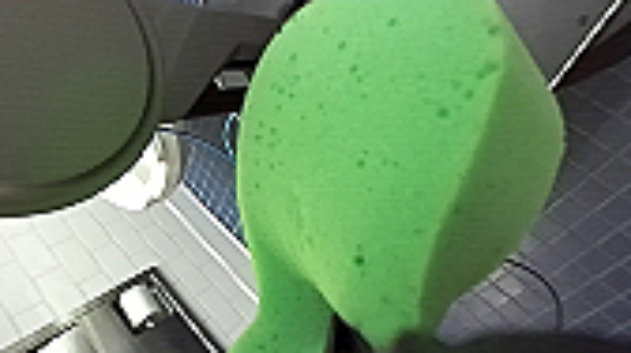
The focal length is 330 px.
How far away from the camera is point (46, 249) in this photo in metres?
1.029

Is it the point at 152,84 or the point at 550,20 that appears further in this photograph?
the point at 550,20

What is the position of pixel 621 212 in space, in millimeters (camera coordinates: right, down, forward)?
(559, 58, 577)

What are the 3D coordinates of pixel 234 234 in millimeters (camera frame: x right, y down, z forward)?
(-274, 211, 1254)

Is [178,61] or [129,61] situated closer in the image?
[129,61]

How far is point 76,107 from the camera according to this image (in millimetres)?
144

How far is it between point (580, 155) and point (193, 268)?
110.9cm

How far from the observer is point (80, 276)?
1011 mm

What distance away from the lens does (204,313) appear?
1.050 metres

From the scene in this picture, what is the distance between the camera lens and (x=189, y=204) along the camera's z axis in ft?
4.367

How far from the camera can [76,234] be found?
3.601 feet

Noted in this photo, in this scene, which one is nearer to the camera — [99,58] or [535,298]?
[99,58]

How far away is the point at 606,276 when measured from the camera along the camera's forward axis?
615 mm

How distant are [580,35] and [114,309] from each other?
120.5 cm

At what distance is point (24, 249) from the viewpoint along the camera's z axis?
100.3cm

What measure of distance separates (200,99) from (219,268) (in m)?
1.035

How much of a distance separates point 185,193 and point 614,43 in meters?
1.315

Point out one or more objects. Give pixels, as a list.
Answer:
- bright green sponge (396, 170)
